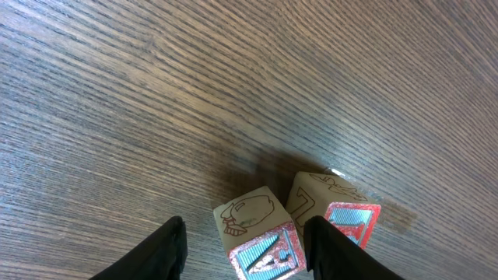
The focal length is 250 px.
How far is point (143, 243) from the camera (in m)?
0.07
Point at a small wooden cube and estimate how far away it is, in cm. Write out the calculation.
Position in the image: (257, 229)
Edge pixels: (227, 253), (293, 223)
Span in pixels = sqrt((293 - 227)^2 + (253 - 223)^2) = 72 px
Real span: about 2.9 cm
Distance from the camera = focal length * real span / span in pixels = 250 * 2.9 / 72 = 10.1 cm
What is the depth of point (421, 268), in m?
0.19
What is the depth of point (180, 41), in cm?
9.9
